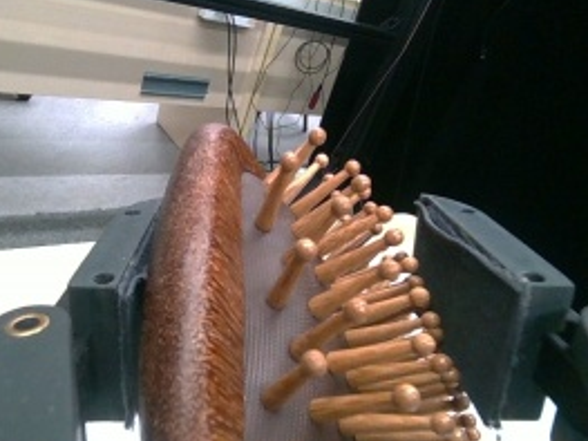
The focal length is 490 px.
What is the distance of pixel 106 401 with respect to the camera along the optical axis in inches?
2.82

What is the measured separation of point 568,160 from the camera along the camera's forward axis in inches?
48.02

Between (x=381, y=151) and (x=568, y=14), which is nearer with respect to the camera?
(x=568, y=14)

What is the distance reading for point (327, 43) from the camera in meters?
1.603

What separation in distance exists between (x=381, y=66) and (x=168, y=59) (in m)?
0.591

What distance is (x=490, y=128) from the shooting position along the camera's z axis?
1.372m

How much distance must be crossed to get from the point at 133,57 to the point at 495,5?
0.974m

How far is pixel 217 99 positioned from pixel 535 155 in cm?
90.2

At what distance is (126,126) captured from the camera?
1911 mm

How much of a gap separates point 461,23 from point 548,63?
245 millimetres

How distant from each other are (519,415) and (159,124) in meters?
2.073

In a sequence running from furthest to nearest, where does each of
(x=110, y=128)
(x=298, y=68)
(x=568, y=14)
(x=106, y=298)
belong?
(x=110, y=128)
(x=298, y=68)
(x=568, y=14)
(x=106, y=298)

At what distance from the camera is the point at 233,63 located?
144.8cm

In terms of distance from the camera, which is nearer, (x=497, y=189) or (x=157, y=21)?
(x=157, y=21)

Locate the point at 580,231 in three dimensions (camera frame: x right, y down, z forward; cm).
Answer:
(66.7, 2.5, 121.4)

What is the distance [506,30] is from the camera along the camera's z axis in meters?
1.317

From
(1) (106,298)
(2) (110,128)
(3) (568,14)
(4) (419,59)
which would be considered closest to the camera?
(1) (106,298)

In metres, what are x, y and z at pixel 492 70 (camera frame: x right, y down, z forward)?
(0.532, -0.406, 1.359)

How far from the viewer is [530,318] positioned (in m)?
0.078

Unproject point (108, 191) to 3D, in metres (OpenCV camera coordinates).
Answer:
(-0.594, -0.093, 1.494)

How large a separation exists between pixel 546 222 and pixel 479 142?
0.280 metres

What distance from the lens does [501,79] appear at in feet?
4.388

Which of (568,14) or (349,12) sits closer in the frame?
(568,14)
